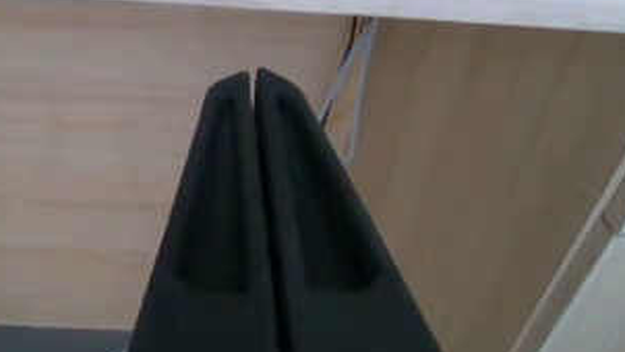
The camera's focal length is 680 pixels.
The distance between the camera and the point at <528, 61> comes out to 0.499 meters.
Relative to the camera, the point at <491, 123> sits at a depth of 0.549 meters.
The distance between the lens and the point at <17, 251> is 1.032 meters.
Between the point at <609, 286> and the point at <257, 336>, the one that comes first in depth is the point at <257, 336>.
In this image, the depth of the point at <417, 125> is roughly 0.699 meters.
As the crow flies, the point at <609, 286> to the point at <417, 125> is 0.287 meters.
From the point at <491, 123> to the point at <257, 336> it is 0.500 meters.
The estimated depth of the point at <170, 63> from the camera is 0.827 meters.
